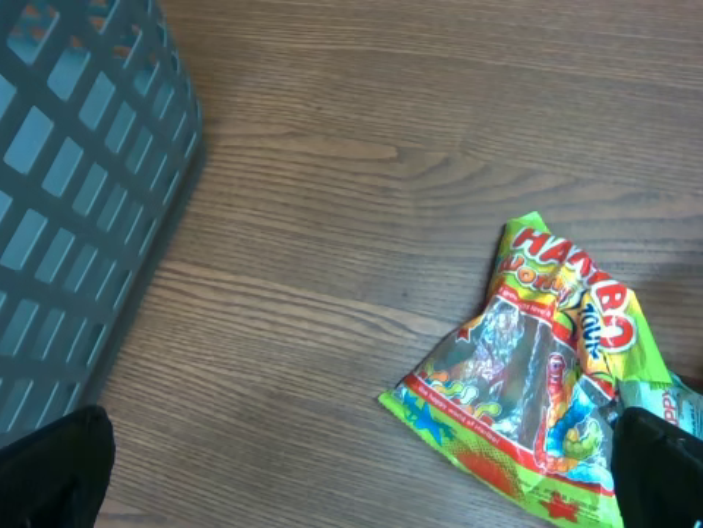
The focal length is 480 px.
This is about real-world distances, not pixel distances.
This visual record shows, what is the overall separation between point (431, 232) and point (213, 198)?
6.58 inches

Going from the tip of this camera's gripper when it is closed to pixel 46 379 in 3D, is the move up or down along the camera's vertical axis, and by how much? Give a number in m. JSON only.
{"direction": "down", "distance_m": 0.026}

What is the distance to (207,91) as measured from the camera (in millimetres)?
397

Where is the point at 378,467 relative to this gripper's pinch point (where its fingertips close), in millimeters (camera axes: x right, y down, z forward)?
(17, 92, 199)

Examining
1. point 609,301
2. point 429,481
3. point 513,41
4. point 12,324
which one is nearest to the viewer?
point 12,324

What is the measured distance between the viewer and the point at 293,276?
13.34 inches

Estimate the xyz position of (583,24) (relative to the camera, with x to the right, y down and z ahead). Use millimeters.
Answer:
(188, -194, 381)

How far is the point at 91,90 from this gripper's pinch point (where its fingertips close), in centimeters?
20.8

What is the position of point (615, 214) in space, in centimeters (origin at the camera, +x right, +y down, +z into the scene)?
(18.5, -3.4, 32.8)

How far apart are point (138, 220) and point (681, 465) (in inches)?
11.35

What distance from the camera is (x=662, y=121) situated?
347mm

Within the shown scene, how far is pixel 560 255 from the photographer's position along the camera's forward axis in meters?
0.289

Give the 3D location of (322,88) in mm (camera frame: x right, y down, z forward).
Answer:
(-23, -142, 387)

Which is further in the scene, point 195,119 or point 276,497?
point 195,119

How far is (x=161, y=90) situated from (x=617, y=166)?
30.9 cm

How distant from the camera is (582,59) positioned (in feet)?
1.215

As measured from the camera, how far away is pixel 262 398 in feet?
1.034

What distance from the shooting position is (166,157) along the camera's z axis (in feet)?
0.971

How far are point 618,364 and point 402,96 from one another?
0.247 metres

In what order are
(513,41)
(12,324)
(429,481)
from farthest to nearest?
1. (513,41)
2. (429,481)
3. (12,324)

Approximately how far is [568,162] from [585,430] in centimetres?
30.2

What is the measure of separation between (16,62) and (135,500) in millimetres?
257

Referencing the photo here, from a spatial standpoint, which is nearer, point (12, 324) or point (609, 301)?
point (12, 324)

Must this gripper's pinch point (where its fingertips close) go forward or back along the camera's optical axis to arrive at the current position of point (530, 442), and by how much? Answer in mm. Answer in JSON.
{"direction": "forward", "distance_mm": 162}

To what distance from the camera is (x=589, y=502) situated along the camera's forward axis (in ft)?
0.275

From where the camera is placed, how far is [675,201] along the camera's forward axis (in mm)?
327

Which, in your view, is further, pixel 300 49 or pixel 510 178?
pixel 300 49
